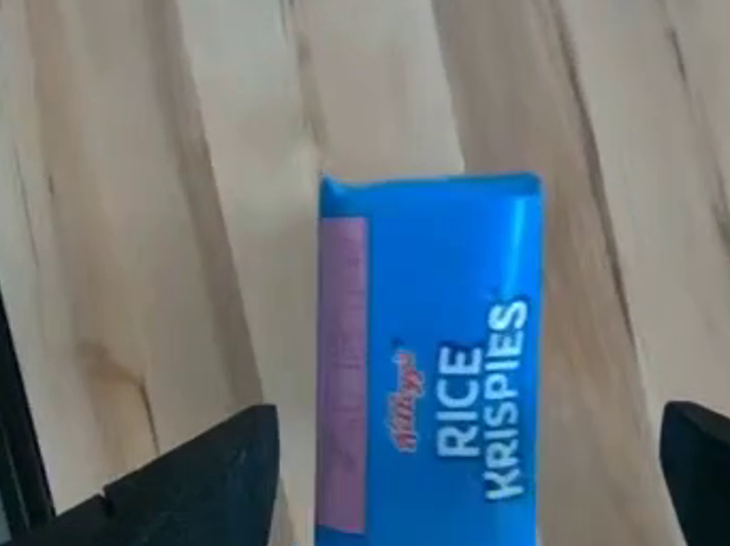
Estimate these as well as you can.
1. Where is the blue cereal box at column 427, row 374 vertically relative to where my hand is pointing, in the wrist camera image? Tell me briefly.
Should be 0.2 inches up.
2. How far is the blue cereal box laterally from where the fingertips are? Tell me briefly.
Roughly 0.3 inches left.
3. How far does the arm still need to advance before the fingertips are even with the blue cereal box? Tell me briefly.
0.3 inches forward.
